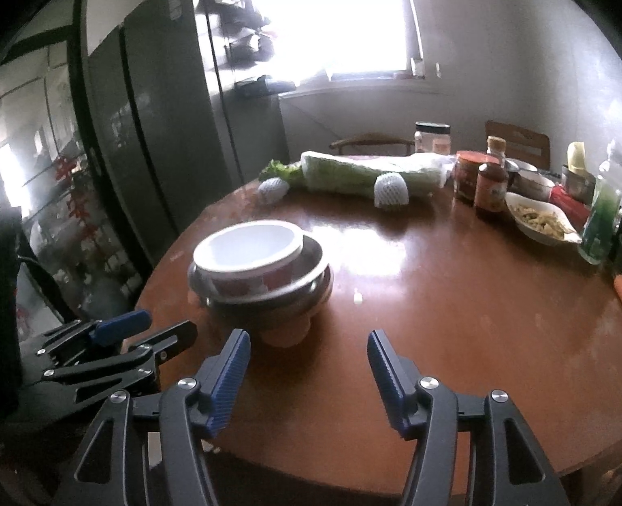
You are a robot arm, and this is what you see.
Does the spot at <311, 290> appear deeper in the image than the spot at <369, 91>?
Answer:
no
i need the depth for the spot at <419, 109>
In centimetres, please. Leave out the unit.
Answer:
113.8
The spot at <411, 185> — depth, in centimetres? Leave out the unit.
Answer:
42.9
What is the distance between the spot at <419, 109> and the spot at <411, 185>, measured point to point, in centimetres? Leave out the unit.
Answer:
106.9
